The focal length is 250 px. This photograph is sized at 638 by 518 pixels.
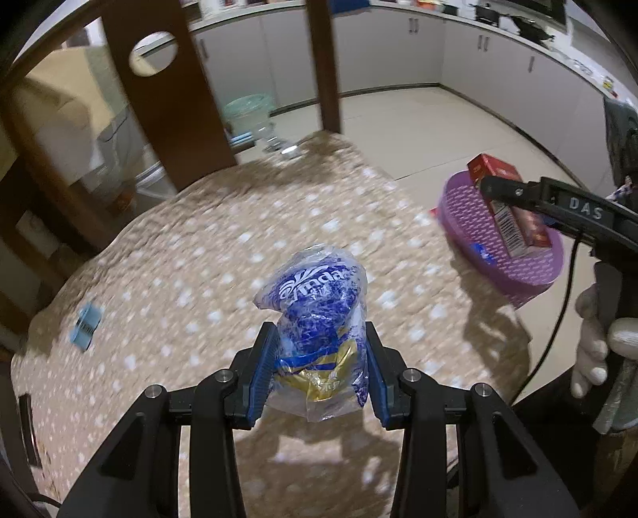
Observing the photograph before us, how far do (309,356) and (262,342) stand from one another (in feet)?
0.068

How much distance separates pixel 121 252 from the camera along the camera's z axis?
255mm

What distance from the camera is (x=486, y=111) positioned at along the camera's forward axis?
4.389 ft

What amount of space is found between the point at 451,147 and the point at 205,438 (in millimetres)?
1372

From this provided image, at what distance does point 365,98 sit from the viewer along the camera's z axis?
1.382 m

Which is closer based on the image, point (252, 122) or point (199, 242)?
point (199, 242)

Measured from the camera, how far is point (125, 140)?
87.1cm

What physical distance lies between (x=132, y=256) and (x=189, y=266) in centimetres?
10.7

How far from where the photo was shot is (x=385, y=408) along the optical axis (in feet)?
0.215

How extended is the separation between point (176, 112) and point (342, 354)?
0.280 metres

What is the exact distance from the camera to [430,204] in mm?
808

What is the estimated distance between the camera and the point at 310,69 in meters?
1.141

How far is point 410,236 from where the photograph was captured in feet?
0.731

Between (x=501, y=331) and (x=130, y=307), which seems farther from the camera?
(x=130, y=307)

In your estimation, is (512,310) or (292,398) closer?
(292,398)

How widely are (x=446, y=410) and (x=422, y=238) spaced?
0.184 m

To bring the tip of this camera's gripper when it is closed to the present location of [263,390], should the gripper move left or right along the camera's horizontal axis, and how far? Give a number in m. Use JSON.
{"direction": "left", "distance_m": 0.020}

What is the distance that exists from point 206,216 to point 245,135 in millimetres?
1026

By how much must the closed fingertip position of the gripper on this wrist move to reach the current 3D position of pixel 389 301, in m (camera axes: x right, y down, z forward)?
(0.056, -0.007, 0.054)

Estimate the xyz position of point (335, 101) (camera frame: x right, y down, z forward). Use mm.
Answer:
(24, -212, 265)

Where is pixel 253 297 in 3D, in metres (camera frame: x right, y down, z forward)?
(-0.059, 0.029, 0.220)

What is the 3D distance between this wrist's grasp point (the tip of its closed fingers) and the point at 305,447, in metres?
0.095

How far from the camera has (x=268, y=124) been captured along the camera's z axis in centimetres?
116.7

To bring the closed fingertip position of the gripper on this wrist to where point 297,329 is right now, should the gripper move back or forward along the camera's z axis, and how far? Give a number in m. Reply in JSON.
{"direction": "back", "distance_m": 0.030}

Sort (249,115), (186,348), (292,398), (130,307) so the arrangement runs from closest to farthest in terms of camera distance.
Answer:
(292,398)
(186,348)
(130,307)
(249,115)

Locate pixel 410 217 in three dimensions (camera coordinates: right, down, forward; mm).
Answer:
(94, -49, 235)

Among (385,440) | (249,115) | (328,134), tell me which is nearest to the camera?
(385,440)
